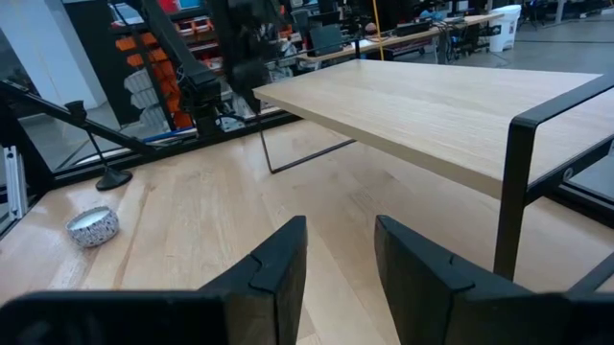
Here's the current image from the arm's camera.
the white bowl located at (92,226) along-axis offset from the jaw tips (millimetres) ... 275
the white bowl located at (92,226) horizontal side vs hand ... left
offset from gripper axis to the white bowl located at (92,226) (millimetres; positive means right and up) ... -308, -159
